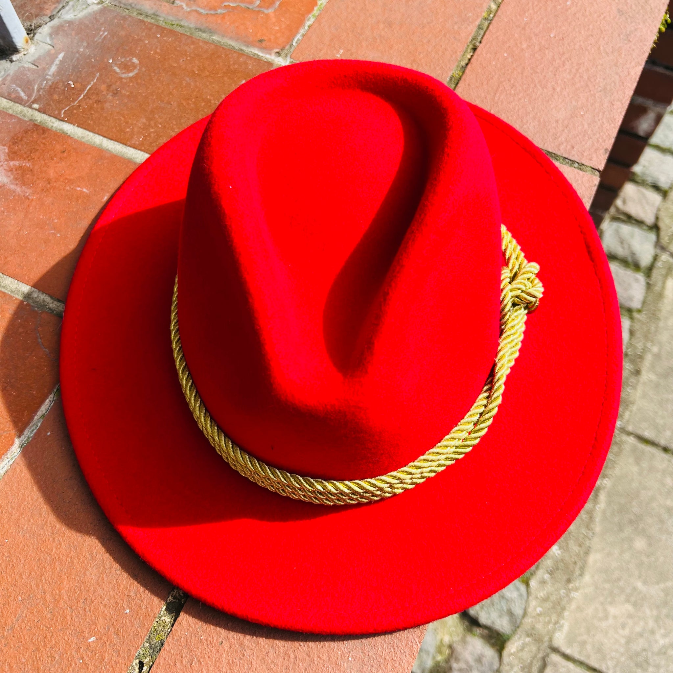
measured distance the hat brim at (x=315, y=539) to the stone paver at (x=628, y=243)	739 millimeters
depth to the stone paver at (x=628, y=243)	1179 millimeters
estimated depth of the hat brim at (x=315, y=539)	593 millimeters
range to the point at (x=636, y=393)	1075 millimeters
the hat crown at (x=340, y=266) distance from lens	523 millimeters
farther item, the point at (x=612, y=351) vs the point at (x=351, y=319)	the point at (x=612, y=351)
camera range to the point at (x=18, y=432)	643 millimeters
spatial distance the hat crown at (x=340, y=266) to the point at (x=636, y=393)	656 millimeters
